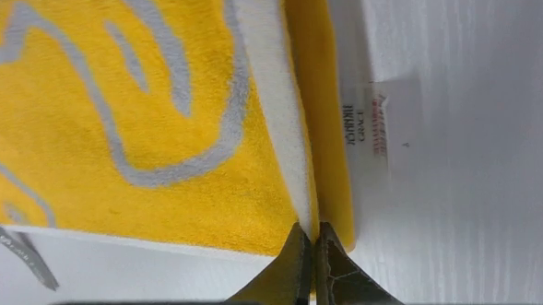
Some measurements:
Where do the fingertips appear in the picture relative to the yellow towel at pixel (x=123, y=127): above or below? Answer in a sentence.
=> The fingertips appear below the yellow towel at pixel (x=123, y=127) in the picture.
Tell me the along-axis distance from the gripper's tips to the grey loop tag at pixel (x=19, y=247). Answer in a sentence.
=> The forward offset of the grey loop tag at pixel (x=19, y=247) from the gripper's fingertips along the gripper's pointing direction is 5.6cm.
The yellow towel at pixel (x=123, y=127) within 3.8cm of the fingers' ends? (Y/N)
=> N.
